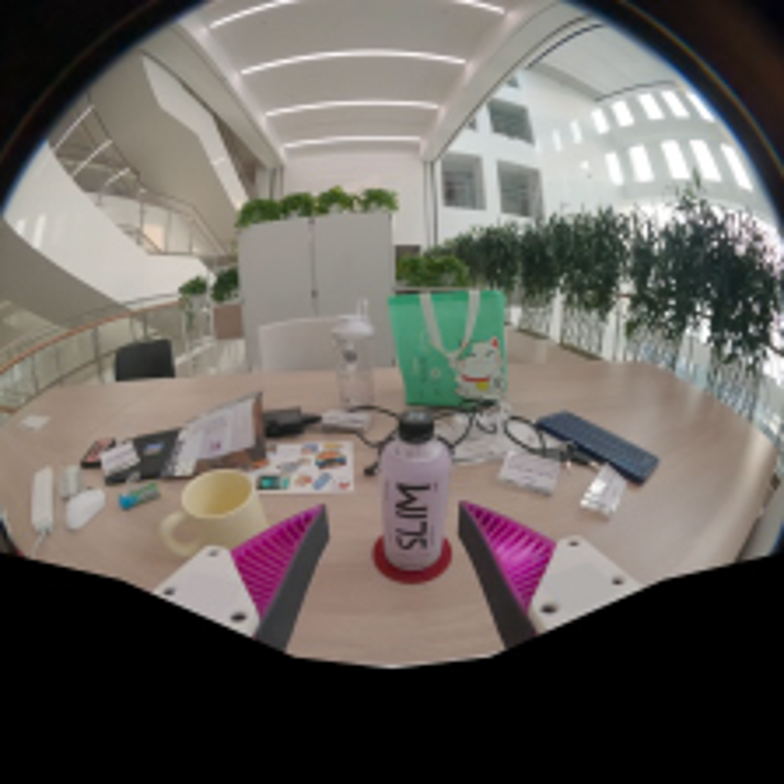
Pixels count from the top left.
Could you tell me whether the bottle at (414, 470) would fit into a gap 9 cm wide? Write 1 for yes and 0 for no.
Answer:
1
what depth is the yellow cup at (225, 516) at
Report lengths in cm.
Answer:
25.2 cm
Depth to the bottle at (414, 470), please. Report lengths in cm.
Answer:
25.0 cm
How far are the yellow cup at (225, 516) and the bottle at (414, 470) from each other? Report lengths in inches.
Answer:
7.6 in
